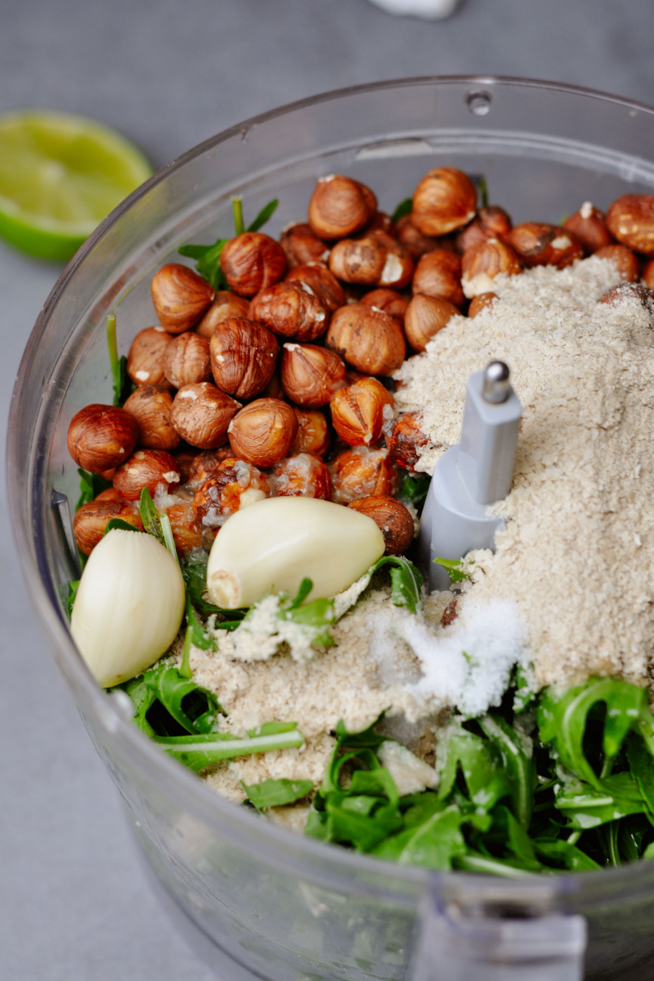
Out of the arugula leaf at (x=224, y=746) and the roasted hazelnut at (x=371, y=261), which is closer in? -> The arugula leaf
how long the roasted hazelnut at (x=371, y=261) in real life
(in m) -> 0.017 m
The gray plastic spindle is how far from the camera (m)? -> 0.235 m
